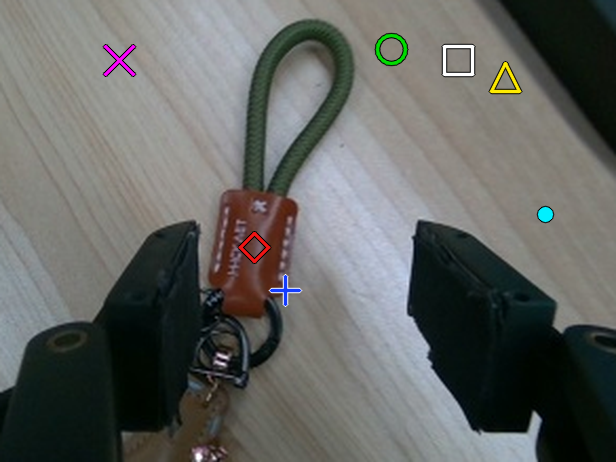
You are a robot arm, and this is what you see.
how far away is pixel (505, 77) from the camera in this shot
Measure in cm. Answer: 17.4 centimetres
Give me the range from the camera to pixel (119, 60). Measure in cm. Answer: 16.1 centimetres
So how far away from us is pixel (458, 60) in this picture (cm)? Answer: 17.3 centimetres
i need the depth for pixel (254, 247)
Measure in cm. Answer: 14.5 centimetres
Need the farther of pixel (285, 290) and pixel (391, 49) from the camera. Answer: pixel (391, 49)
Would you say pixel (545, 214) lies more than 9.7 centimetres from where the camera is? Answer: yep
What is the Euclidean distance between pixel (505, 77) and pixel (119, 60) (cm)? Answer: 14.1 centimetres
